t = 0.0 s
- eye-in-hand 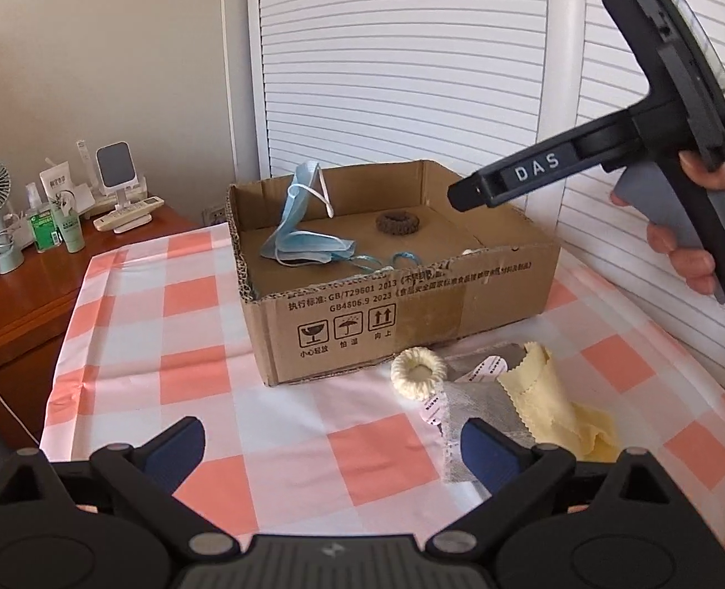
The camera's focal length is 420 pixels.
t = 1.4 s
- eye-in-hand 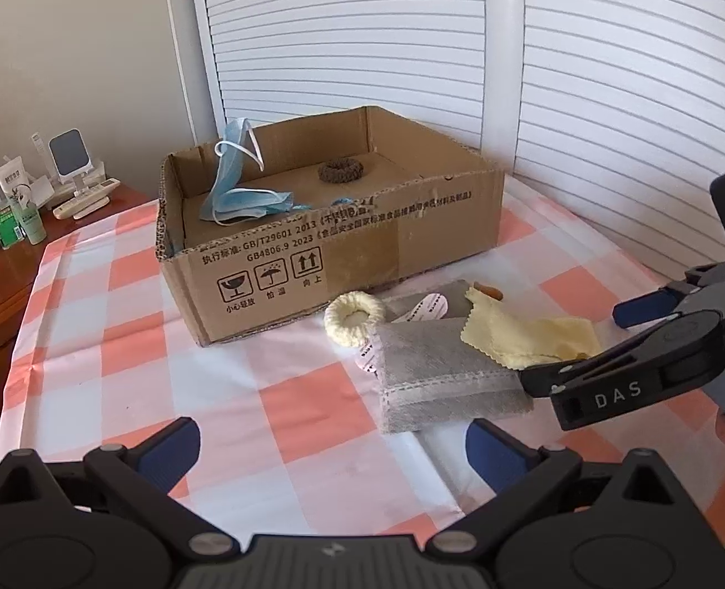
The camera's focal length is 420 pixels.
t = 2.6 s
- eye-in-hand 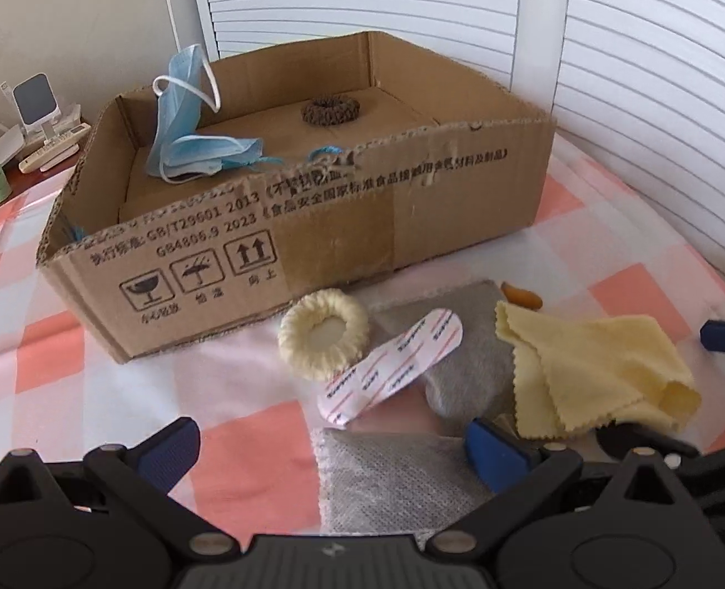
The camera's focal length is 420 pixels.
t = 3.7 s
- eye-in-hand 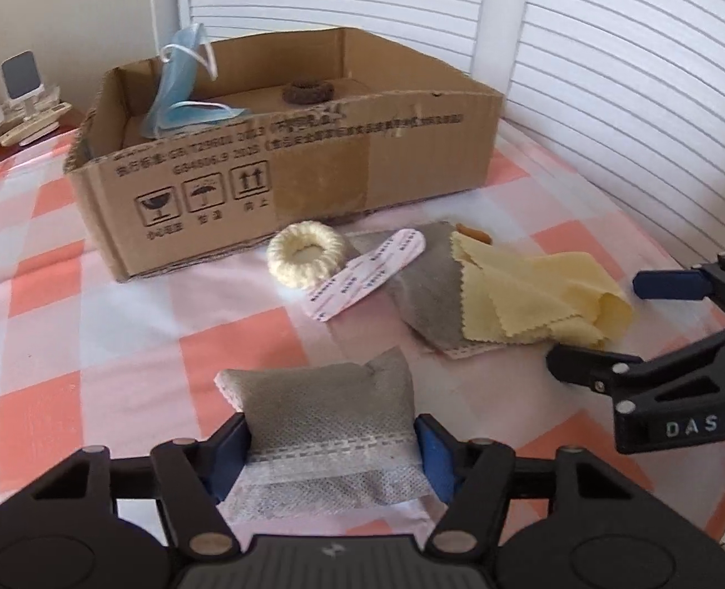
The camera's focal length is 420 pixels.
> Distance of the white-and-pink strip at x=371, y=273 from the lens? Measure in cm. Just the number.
20.0
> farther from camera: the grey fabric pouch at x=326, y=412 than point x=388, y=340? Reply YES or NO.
NO
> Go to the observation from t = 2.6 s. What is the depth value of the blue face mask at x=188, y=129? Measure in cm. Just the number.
27.6
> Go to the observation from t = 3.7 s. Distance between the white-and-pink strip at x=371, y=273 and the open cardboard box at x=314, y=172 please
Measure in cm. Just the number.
6.4
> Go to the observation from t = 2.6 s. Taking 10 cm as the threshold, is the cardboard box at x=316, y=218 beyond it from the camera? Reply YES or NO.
YES
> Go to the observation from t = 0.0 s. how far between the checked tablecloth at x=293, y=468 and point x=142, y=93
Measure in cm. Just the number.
91.8
